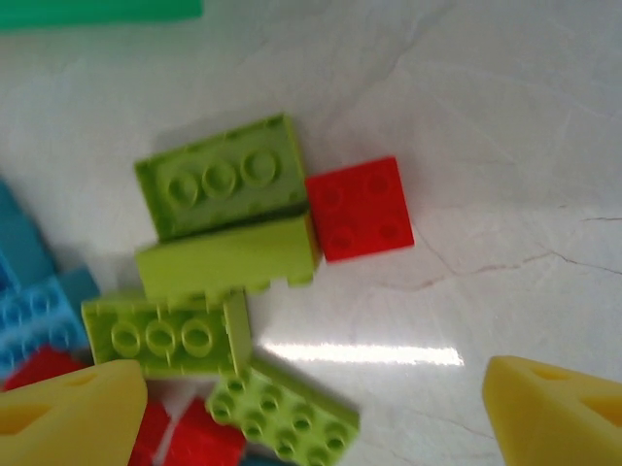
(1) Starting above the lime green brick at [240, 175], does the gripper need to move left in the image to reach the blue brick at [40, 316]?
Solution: yes
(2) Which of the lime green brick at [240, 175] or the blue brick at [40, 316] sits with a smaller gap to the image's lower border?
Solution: the blue brick
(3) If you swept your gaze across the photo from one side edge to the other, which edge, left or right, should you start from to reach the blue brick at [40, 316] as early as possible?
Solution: left
